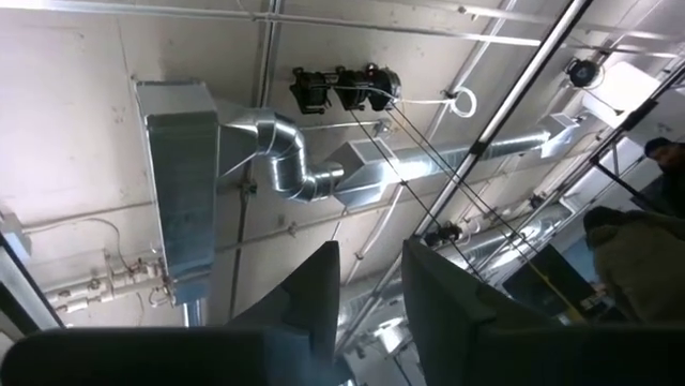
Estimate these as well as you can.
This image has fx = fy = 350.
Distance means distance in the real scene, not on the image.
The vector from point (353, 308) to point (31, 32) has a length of 4.7 m.
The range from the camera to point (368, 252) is 4.9 m.
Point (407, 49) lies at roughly 2.5 m from the camera.
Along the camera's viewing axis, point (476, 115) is 3.5 m out.
